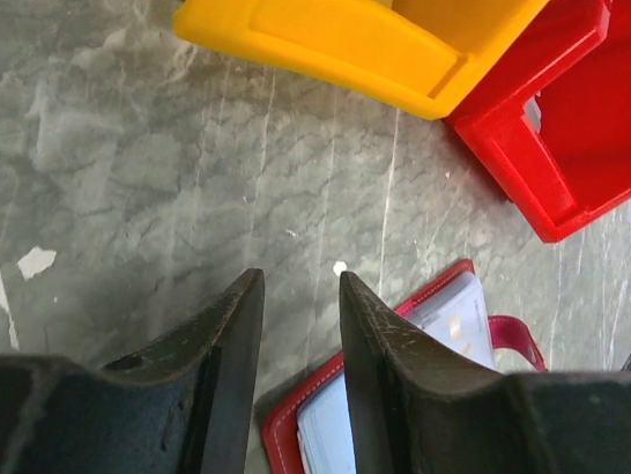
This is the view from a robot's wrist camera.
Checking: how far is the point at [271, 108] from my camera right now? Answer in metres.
0.165
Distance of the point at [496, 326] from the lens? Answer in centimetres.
26.4
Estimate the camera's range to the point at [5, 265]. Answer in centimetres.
10.8
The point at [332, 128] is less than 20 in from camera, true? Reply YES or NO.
YES
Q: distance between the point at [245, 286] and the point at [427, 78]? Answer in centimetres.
9.2
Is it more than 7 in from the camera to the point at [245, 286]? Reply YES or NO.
NO
